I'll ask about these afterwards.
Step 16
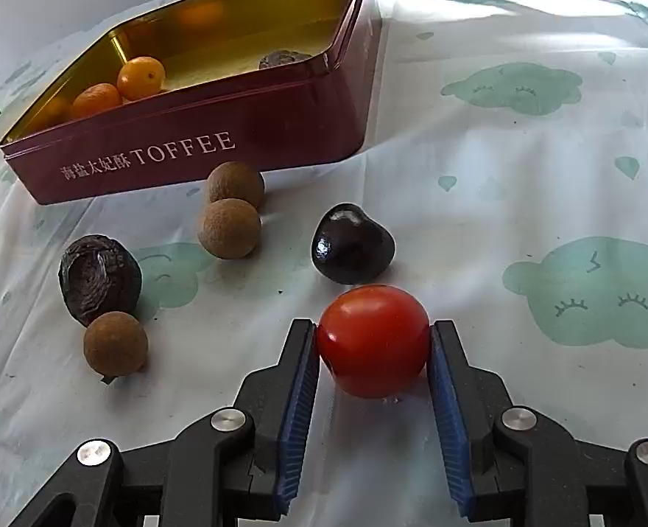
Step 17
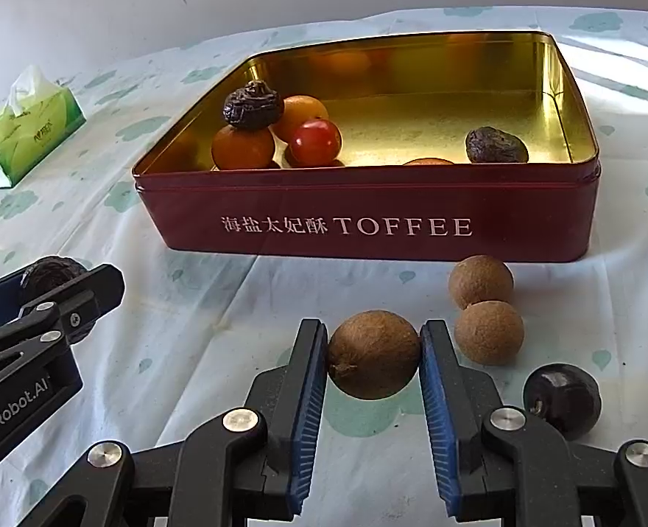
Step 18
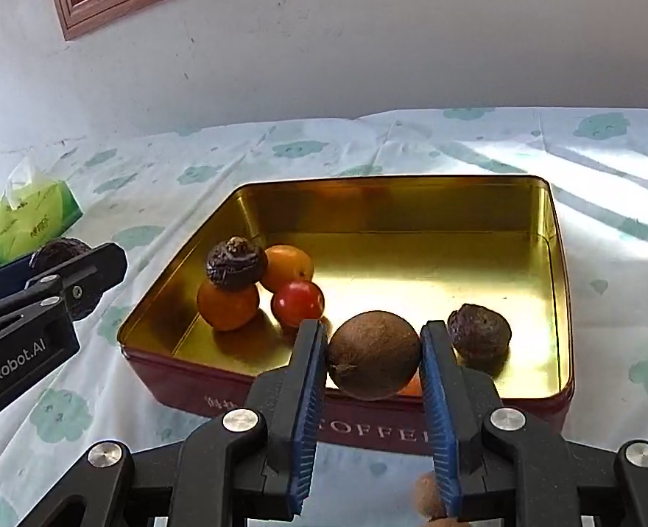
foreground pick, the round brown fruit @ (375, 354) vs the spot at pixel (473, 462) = spot at pixel (473, 462)
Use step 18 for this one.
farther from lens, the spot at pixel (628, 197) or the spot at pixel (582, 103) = spot at pixel (582, 103)
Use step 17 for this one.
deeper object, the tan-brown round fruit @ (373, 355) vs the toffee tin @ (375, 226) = toffee tin
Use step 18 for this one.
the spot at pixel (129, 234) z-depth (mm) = 447
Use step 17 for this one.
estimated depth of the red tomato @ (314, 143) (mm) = 266
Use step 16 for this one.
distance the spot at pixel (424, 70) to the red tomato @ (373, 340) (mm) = 179
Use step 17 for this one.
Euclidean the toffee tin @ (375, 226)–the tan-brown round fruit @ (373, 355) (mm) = 96
